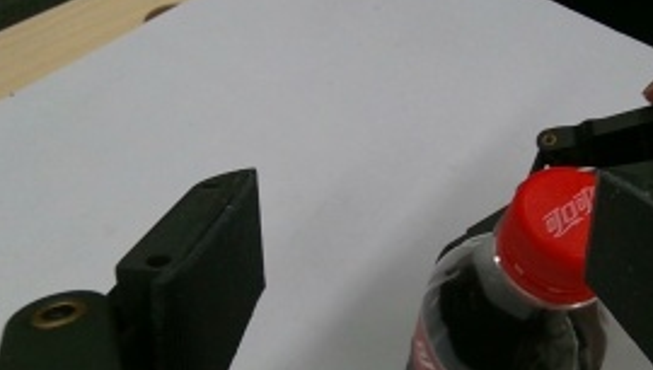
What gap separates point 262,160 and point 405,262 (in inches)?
4.58

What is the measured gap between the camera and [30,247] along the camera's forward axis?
1.025 ft

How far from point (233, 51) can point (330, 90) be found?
0.083 meters

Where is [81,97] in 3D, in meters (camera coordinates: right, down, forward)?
(-0.165, -0.059, 0.382)

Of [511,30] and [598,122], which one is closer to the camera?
[598,122]

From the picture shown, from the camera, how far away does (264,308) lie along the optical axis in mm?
291

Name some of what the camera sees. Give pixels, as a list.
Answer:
- red cap (550,230)

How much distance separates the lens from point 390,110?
1.264ft

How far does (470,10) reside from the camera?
18.27 inches

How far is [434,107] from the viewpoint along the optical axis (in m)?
0.388

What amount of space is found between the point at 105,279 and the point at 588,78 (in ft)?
1.254

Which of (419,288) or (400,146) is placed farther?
(400,146)

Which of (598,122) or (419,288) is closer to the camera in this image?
(598,122)

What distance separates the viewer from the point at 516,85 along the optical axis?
1.331 feet

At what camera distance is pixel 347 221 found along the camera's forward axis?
1.071 ft

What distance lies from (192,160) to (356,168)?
106 millimetres

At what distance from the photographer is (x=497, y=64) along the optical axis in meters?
0.421

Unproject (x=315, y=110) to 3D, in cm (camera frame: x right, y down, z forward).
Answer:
(-0.6, -5.4, 38.3)
